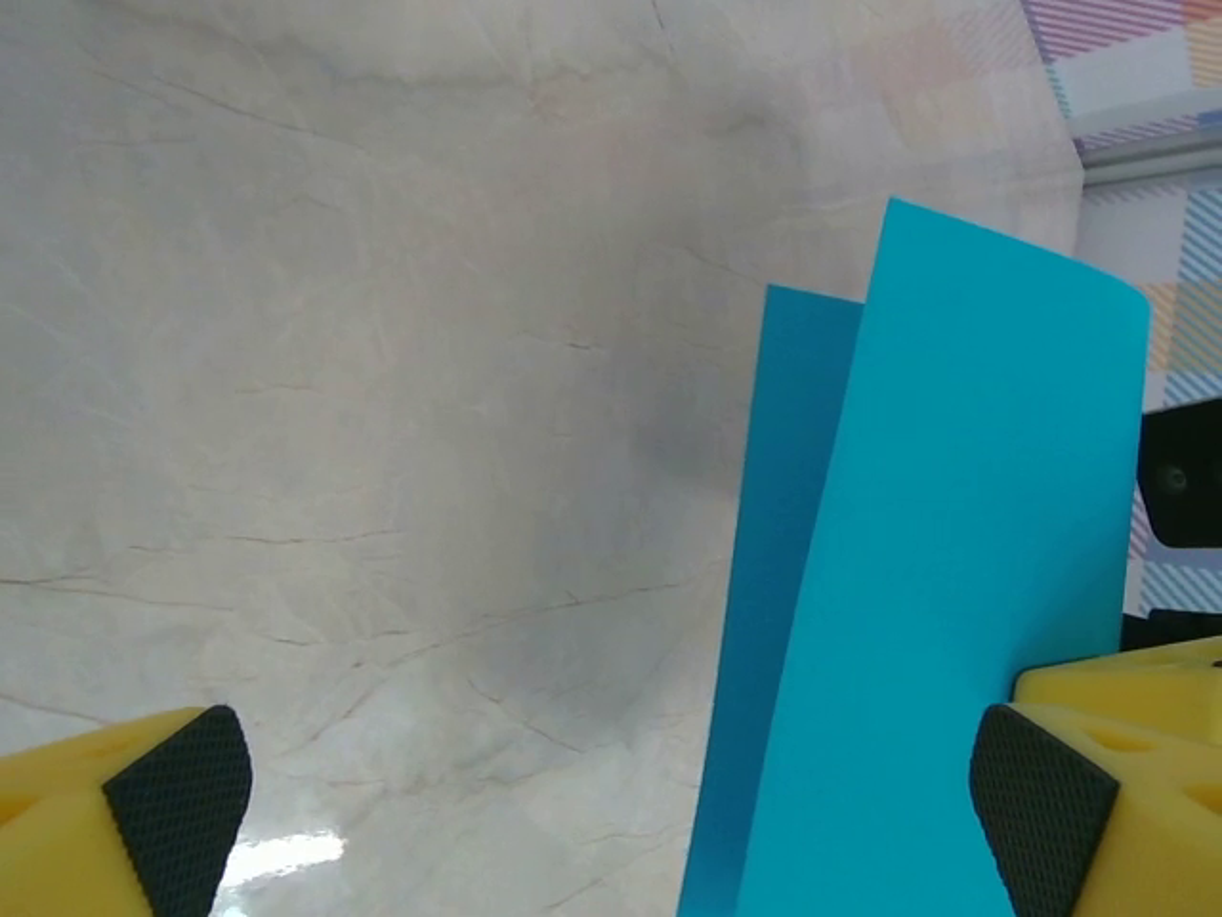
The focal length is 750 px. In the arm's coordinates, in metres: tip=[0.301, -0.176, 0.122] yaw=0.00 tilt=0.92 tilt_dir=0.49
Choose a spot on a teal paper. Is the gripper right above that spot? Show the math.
Teal paper: at (965, 564)
Going straight down, the gripper lands at: (239, 605)
Gap right in the image ≈ 0.104 m
Gap up in the image ≈ 0.007 m
Image right, in the arm's axes = (cos(yaw), sin(yaw)) = (cos(0.00), sin(0.00)) = (1.000, 0.000)
Image up, in the arm's axes = (-sin(yaw), cos(yaw)) = (0.000, 1.000)
Move = gap right * image right + gap up * image up = 0.104 * (1.000, 0.000) + 0.007 * (0.000, 1.000) = (0.104, 0.007) m
Goal = tip + move = (0.301, -0.176) + (0.104, 0.007) = (0.405, -0.169) m
Distance to move = sqrt(0.104^2 + 0.007^2) = 0.104 m
Lined up (within 0.02 m)? 0.104 >= 0.02, so no
